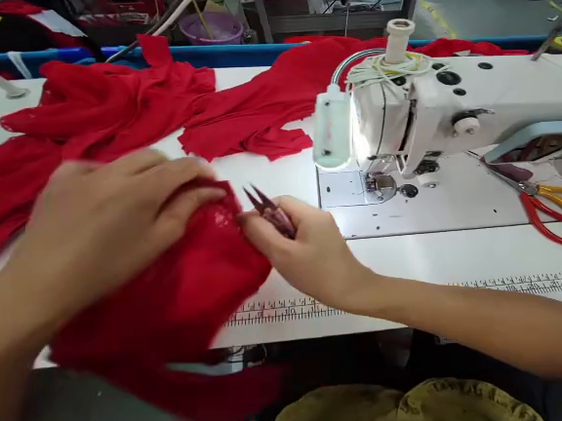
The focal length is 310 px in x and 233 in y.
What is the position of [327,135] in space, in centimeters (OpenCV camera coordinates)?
(3.2, -7.1, 21.1)

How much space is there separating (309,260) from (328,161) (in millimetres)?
93

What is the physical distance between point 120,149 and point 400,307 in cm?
43.5

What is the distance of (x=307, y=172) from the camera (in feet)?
1.337

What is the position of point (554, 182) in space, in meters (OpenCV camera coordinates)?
(0.366, -0.045, 0.344)

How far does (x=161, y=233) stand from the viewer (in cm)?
21.8

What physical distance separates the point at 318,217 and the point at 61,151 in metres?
0.376

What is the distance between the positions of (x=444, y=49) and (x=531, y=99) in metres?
0.324

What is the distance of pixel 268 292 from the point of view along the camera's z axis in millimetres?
354

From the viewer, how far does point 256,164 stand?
428 mm

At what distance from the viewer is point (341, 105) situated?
0.700ft

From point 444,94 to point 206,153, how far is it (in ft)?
1.076

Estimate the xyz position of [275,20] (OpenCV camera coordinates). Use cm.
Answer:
(-4.8, -127.9, 142.3)

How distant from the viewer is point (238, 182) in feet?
1.387

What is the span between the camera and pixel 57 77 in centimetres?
45.9

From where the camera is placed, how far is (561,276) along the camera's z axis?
0.978 feet

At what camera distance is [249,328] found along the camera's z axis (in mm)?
340
